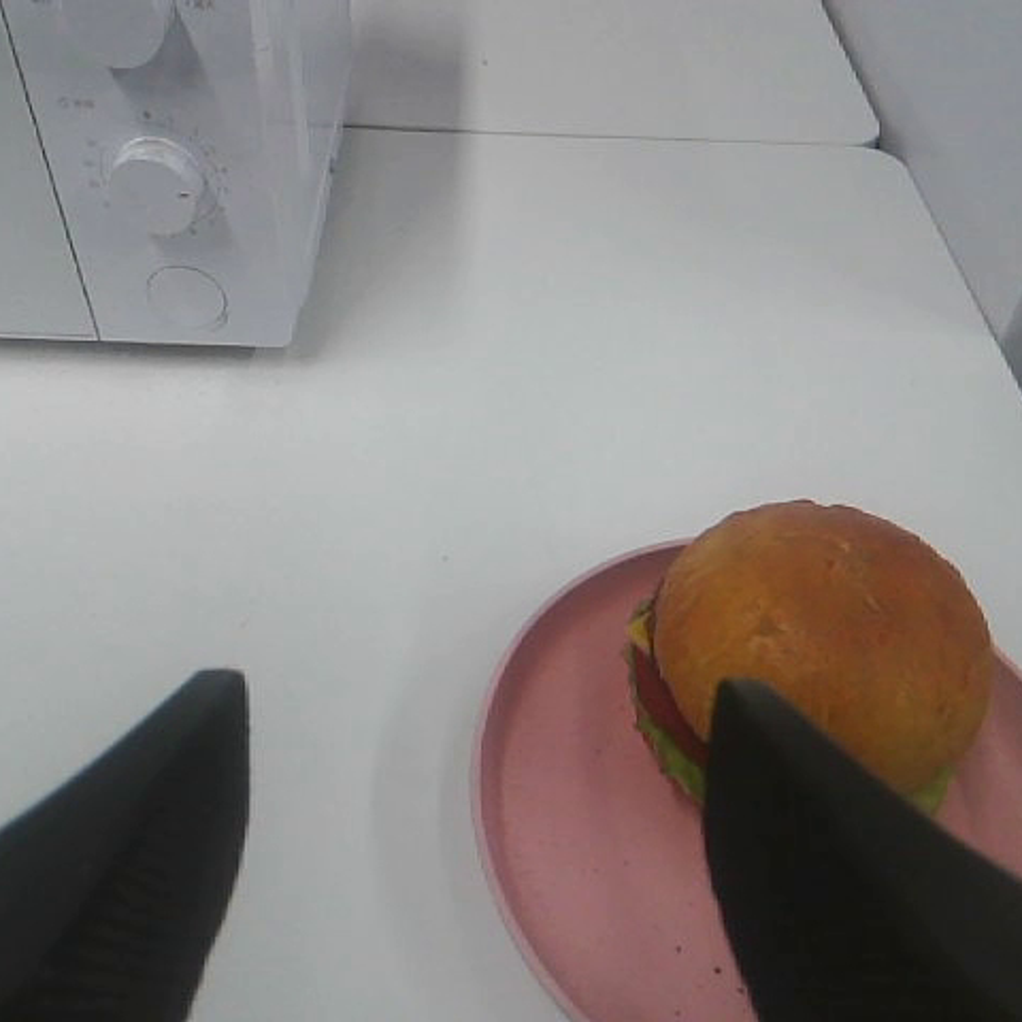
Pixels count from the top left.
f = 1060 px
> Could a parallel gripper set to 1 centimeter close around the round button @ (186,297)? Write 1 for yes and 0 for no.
0
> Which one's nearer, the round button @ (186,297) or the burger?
The burger.
